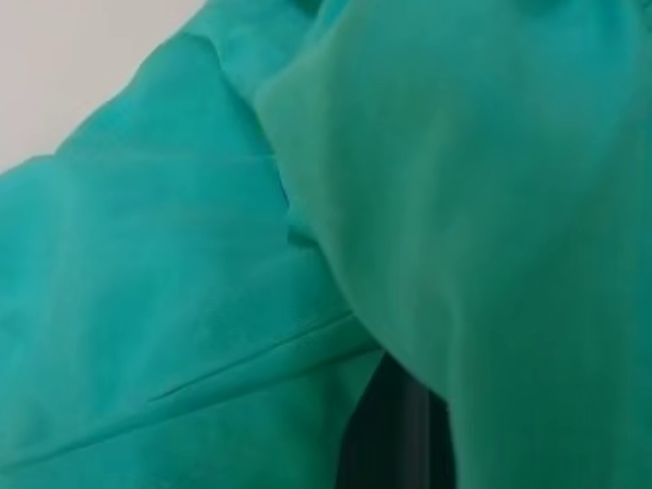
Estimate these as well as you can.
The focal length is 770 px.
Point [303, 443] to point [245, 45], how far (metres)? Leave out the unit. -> 0.073
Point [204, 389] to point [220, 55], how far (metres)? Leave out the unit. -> 0.064
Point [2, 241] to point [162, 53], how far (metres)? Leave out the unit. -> 0.046
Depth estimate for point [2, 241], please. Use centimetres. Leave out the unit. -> 14.8
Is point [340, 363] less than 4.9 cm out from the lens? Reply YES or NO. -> NO
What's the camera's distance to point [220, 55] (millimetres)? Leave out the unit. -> 144
